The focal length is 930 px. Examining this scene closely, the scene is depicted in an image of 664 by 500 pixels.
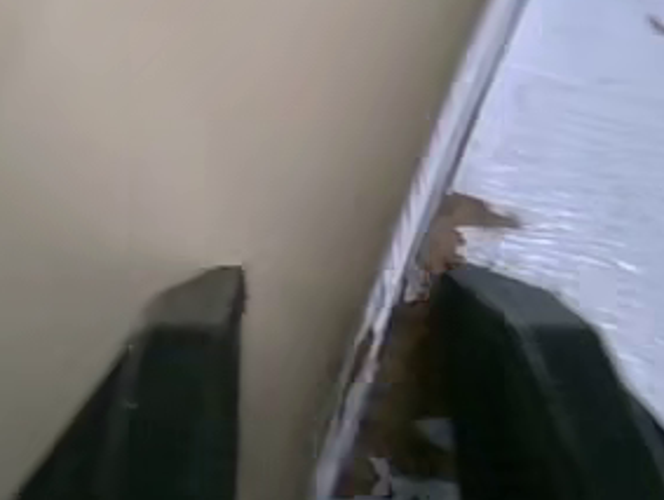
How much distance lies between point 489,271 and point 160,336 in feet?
0.116

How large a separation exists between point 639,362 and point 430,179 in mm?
30

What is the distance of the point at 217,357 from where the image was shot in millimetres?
77

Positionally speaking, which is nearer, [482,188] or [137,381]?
[137,381]

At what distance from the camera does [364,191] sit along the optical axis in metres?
0.110

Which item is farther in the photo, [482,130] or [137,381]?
[482,130]

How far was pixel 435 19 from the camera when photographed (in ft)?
0.376

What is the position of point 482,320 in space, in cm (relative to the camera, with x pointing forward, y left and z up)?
(8.3, -1.3, -0.6)

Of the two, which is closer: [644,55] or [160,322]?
[160,322]

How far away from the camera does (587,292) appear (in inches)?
4.03

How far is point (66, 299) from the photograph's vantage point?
10.4cm

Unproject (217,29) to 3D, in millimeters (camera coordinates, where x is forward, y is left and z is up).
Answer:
(113, 14, 27)

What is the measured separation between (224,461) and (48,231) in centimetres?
4.3

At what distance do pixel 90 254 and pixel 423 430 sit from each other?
0.139 ft

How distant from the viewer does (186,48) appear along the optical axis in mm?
112

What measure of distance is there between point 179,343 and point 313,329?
3.1 centimetres

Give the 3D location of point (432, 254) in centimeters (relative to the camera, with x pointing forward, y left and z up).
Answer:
(10.2, -1.1, 0.0)

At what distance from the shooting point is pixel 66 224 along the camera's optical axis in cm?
10.6

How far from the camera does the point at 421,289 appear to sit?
10.1cm

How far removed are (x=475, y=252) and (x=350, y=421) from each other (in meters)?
0.023

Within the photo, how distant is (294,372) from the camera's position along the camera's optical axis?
0.104 metres
